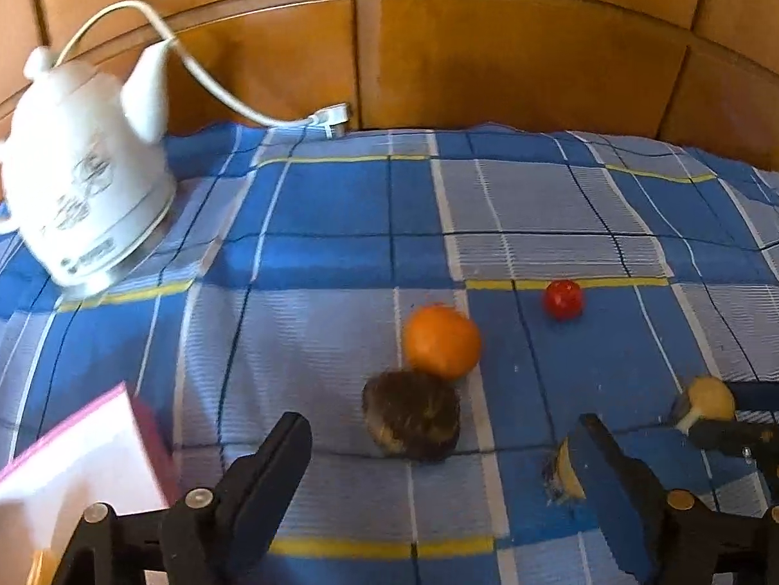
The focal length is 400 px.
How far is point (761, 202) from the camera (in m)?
0.39
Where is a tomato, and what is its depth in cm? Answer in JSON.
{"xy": [562, 297], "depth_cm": 23.4}
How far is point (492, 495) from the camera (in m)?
0.17
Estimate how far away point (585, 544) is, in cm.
15.8
